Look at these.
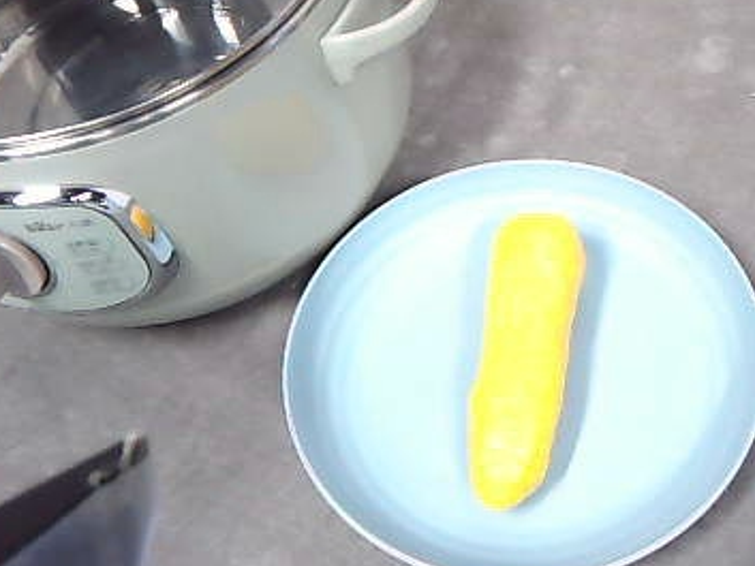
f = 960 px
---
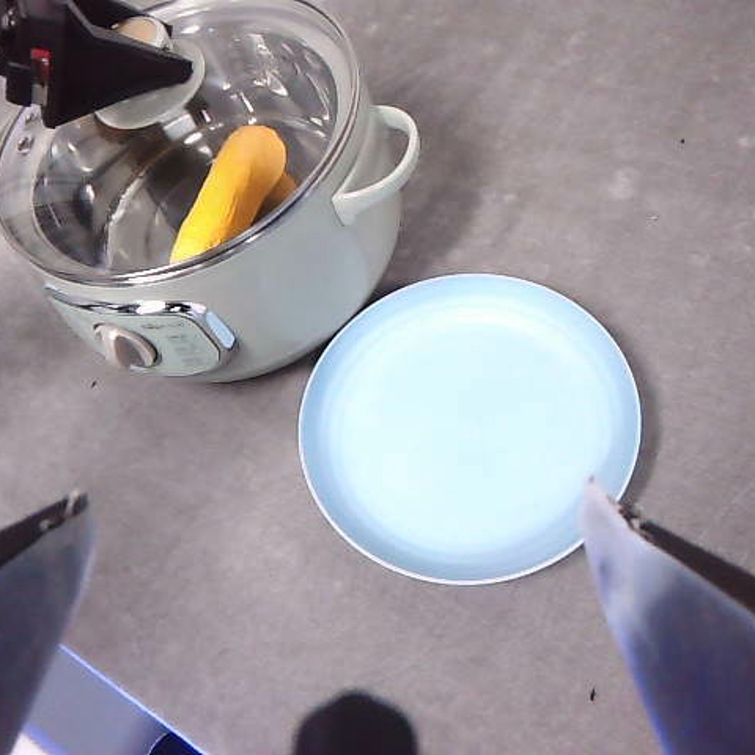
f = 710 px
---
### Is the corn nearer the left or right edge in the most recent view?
left

